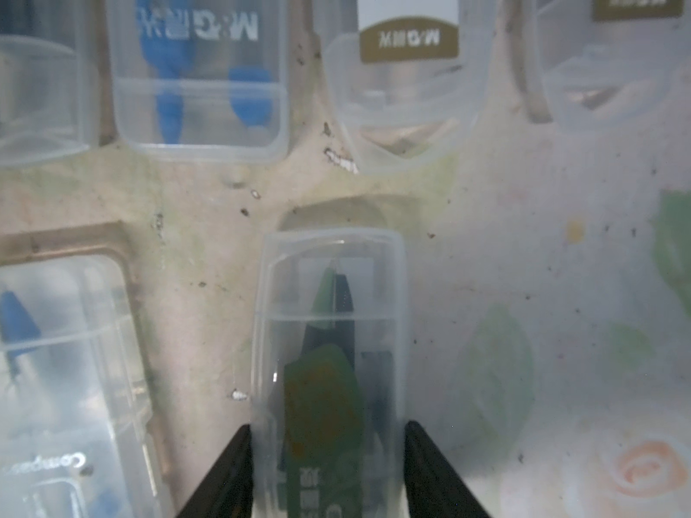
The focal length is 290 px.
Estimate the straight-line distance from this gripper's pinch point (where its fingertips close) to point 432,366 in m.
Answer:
0.04

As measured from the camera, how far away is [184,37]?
6.9cm

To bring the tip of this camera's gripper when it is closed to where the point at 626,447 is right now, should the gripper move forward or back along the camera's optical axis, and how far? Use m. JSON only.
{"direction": "forward", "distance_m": 0.024}

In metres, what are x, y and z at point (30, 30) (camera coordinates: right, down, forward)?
(-0.074, -0.050, 0.063)

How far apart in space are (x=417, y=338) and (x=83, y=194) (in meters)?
0.11

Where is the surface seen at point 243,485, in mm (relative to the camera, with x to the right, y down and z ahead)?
(-28, 58, 77)

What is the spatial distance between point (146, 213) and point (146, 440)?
66 millimetres

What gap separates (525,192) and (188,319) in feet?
0.38

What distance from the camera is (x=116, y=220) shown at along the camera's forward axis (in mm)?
82

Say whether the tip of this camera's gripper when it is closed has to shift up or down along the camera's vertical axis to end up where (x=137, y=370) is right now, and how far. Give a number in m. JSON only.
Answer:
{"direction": "up", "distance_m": 0.020}

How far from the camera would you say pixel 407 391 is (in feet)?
0.34

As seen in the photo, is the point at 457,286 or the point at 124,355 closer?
the point at 124,355

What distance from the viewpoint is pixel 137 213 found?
3.28 inches

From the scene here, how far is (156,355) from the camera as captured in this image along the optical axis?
8.8 cm

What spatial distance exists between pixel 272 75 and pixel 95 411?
9.9 cm

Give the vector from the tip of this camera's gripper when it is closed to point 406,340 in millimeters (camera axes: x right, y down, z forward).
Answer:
(28, -27, 6)

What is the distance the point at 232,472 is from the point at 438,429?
0.234 ft

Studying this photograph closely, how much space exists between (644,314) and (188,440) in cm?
16.4

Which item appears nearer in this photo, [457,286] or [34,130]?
[34,130]

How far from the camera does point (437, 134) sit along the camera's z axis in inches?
3.58

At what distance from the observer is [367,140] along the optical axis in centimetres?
8.3

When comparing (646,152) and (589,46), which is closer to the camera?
(589,46)

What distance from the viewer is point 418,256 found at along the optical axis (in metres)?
0.10

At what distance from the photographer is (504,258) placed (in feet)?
0.34

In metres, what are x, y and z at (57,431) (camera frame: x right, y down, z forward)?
(-0.081, 0.045, 0.073)
